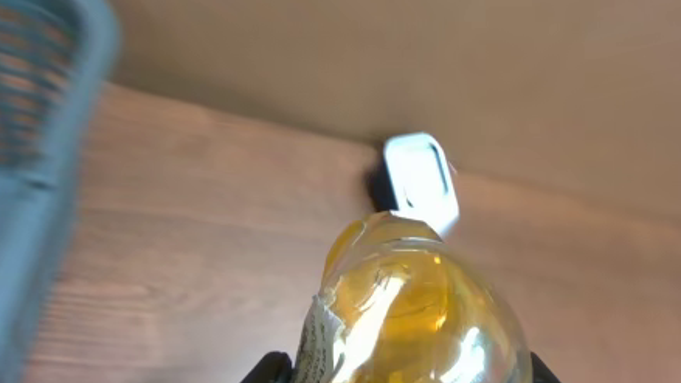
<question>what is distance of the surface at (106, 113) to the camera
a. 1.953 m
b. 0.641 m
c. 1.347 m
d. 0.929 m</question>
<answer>b.</answer>
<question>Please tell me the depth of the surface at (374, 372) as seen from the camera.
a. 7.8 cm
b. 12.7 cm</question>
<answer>a.</answer>
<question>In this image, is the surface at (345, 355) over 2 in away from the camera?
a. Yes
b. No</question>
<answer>a.</answer>
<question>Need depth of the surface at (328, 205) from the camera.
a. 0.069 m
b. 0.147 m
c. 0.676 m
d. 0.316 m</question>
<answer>c.</answer>
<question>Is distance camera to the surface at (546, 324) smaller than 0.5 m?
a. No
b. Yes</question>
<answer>a.</answer>
